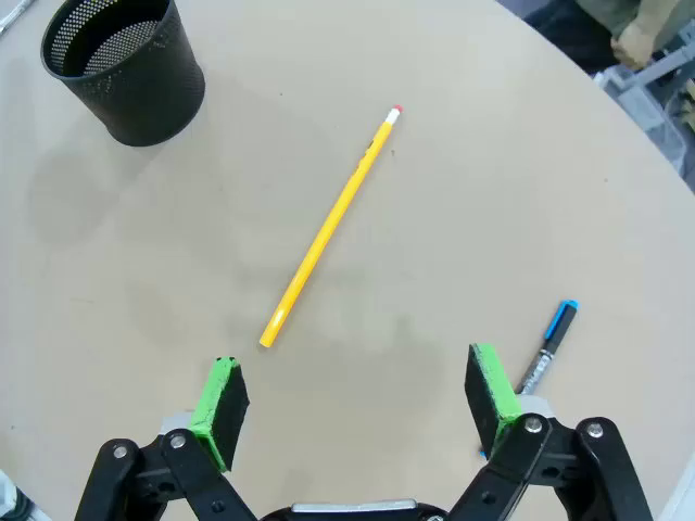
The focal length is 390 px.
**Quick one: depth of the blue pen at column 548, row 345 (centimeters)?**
25.8 cm

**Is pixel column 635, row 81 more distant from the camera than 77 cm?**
yes

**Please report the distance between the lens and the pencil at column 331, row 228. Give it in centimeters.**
24.6 cm

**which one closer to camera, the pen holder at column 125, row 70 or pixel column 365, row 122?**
the pen holder at column 125, row 70

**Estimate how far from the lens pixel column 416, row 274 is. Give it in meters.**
0.258 m

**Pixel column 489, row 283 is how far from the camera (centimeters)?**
26.4 cm

